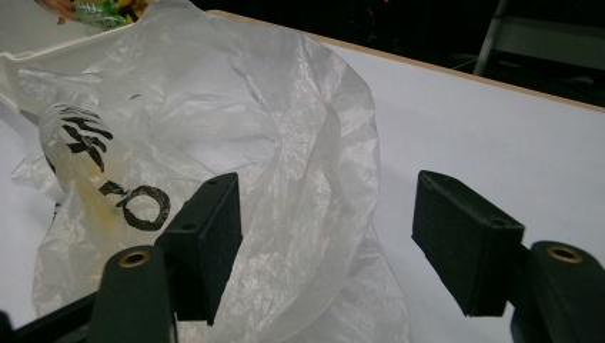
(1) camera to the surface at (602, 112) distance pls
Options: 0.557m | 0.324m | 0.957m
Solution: 0.324m
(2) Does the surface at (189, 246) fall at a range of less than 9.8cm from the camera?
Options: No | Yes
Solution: Yes
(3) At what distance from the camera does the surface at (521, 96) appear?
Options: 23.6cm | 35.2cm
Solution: 35.2cm
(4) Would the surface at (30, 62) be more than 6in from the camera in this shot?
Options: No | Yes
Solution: Yes
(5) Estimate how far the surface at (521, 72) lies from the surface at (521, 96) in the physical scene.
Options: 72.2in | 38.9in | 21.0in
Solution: 72.2in
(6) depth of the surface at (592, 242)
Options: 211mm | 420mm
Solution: 211mm
